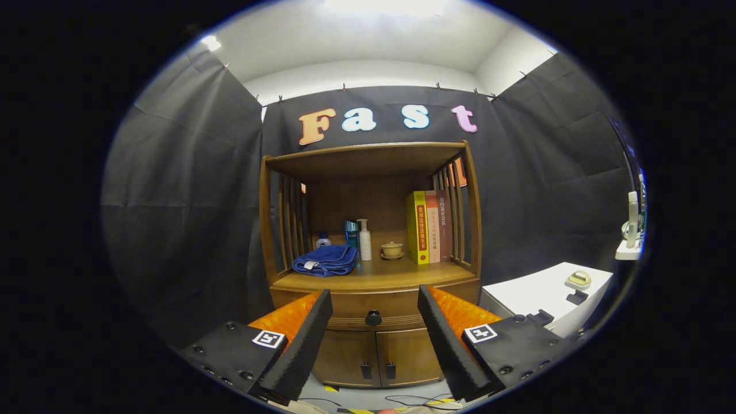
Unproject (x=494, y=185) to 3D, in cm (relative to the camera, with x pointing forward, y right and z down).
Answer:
(112.2, 88.0, -20.1)

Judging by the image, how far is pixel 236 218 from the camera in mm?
881

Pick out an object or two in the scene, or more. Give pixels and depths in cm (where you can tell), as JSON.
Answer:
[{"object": "countertop", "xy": [402, 276], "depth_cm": 52.3}, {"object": "white pump bottle", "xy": [364, 240], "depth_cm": 78.1}, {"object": "white table", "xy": [535, 296]}, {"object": "drawer", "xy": [397, 307], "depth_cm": 42.0}, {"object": "folded blue towel", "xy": [325, 260], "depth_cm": 57.6}, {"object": "wooden cabinet", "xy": [374, 339], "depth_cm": 39.3}]

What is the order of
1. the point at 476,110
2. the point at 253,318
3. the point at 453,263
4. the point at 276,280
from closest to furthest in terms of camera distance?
the point at 276,280 → the point at 453,263 → the point at 253,318 → the point at 476,110

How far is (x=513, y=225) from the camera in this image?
1064 mm

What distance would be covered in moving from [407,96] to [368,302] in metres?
1.68

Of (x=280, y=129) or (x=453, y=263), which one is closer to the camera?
(x=453, y=263)

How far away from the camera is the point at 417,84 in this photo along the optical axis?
134.6 centimetres

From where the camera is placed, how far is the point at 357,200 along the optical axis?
0.84 meters

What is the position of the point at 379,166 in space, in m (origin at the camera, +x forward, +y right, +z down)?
(0.652, 0.021, -0.178)

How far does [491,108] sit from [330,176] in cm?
166.6

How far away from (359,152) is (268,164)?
290 mm

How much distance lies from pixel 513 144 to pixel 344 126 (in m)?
1.42

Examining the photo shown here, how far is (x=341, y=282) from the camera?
1.639 ft

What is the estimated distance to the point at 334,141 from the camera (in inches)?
49.72

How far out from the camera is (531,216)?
104.0 centimetres

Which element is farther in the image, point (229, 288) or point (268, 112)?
point (268, 112)

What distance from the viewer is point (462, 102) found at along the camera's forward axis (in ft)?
4.16
